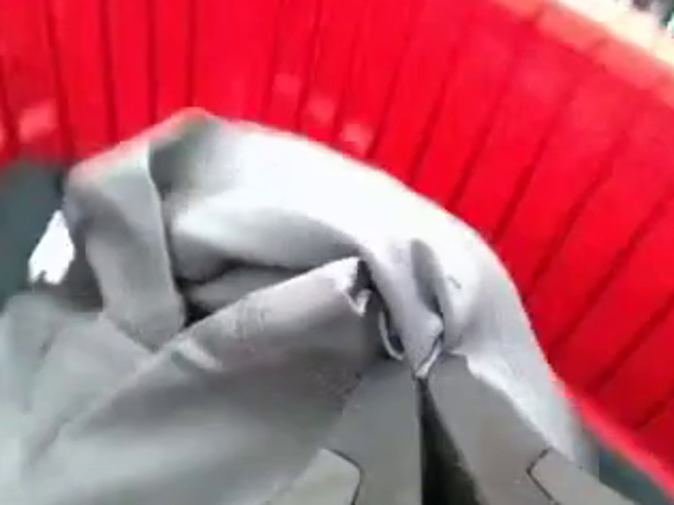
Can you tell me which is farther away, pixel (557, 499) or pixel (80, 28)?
Pixel (80, 28).
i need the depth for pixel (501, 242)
0.401 m.
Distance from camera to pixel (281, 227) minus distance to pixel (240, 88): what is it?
-0.337 m.
